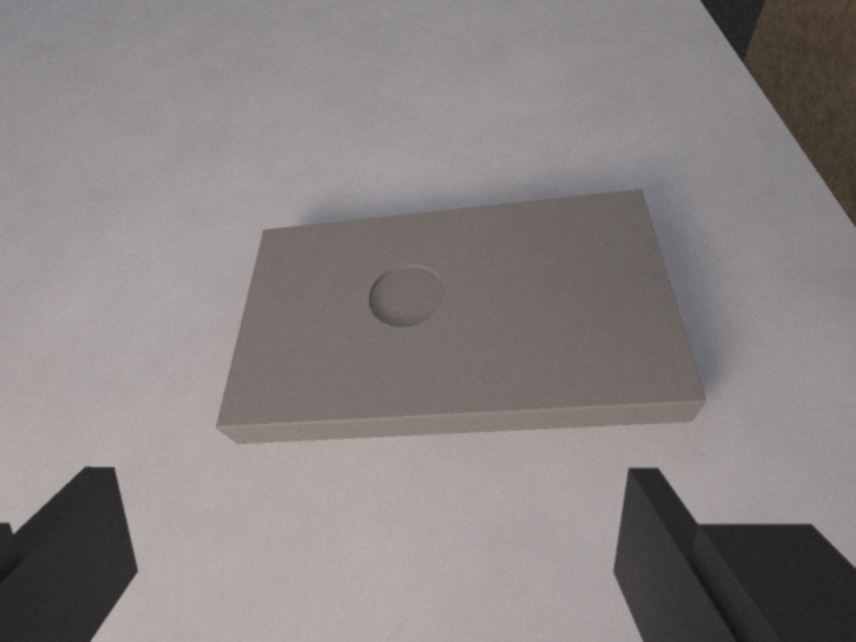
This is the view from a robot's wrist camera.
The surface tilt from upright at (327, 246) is 90°.
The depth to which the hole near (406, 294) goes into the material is 0.003 m.
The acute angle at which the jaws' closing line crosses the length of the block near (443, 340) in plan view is 0°.
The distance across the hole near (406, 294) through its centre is 0.039 m.
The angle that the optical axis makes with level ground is 56°.
